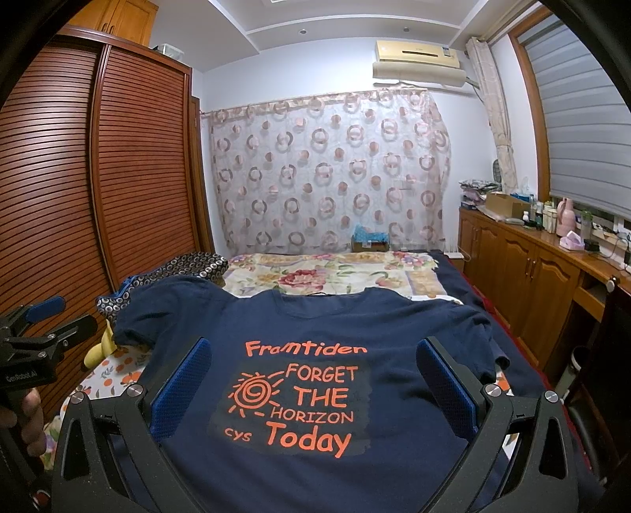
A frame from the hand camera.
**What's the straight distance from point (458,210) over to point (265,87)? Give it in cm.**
212.9 cm

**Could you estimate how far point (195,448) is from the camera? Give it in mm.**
192 mm

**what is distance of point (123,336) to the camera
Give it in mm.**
315 mm

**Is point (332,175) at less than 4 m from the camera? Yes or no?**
yes

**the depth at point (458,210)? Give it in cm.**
192.1 cm

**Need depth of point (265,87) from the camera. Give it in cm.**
182.3 cm

